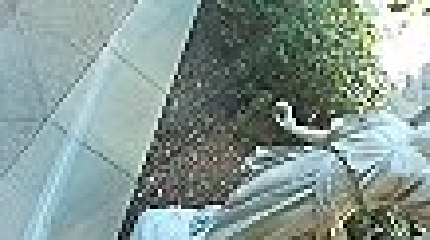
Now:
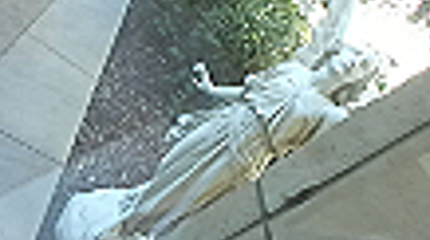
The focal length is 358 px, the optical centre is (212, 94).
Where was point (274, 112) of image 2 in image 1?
[368, 167]
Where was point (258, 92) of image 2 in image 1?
[349, 143]
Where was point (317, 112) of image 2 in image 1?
[416, 174]
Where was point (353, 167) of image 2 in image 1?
out of view
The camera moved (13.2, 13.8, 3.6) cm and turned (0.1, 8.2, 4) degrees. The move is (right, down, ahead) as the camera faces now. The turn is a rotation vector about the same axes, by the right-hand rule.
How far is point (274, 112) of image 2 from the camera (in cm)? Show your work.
Same point in image 1: (368, 167)
Lens distortion: small
Corrected for the turn = (368, 167) rotated by (-0.1, -8.2, -4) degrees = (315, 155)
Shift in y = 155 - 112 = 43 px
Pixels from centre = 155 - 94 = 61 px
Depth = (focal length · move down - pixels from centre · move ahead) / shift = (358 · 13.8 - 61 · 3.6) / 43 = (4940.4 - 219.6) / 43 = 4720.8 / 43 = 109.8 cm
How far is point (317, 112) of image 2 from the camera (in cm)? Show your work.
Same point in image 1: (416, 174)
Lens distortion: small
Corrected for the turn = (416, 174) rotated by (-0.1, -8.2, -4) degrees = (358, 157)
Shift in y = 157 - 112 = 45 px
Pixels from centre = 157 - 94 = 63 px
Depth = (focal length · move down - pixels from centre · move ahead) / shift = (358 · 13.8 - 63 · 3.6) / 45 = (4940.4 - 226.8) / 45 = 4713.6 / 45 = 104.7 cm
